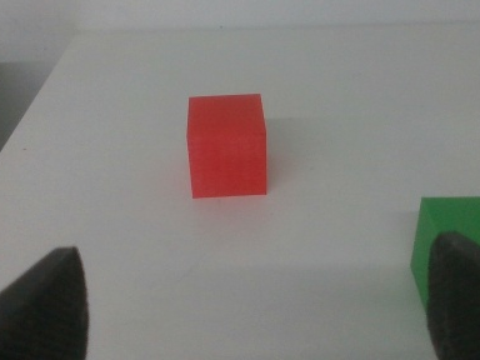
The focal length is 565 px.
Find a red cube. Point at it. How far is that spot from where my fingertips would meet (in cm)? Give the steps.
Where the fingertips would meet: pixel (262, 281), depth ≈ 11.9 cm
Red cube: pixel (226, 145), depth ≈ 35.7 cm
Ahead = object depth − fingertip depth = 35.7 − 11.9 = 23.8 cm
Right of the fingertips ≈ -1.5 cm
Down from the fingertips ≈ -2.4 cm
Distance = √(ahead² + right² + down²) = √(23.8² + (-1.5)² + (-2.4)²) = 24.0 cm
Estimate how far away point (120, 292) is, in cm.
31.8
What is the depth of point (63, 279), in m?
0.104
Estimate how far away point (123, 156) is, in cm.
43.5
